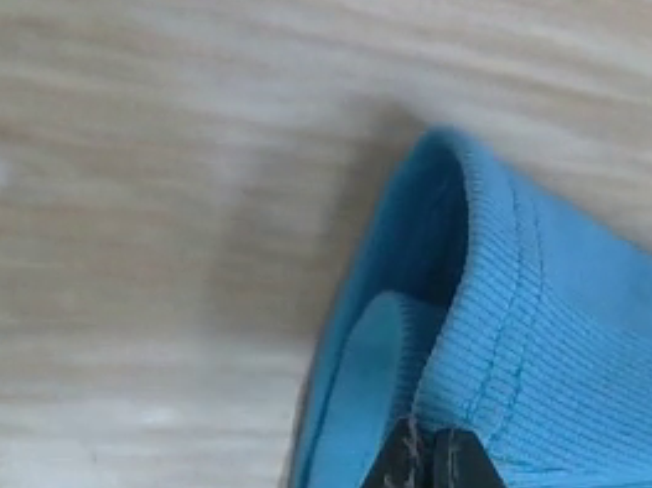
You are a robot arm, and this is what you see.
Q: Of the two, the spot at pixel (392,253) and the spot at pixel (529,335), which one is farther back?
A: spot at pixel (392,253)
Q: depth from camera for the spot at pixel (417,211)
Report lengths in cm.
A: 18.0
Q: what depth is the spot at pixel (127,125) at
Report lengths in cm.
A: 16.8
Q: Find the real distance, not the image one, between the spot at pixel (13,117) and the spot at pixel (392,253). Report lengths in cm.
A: 6.7
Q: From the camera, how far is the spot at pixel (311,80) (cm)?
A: 17.5
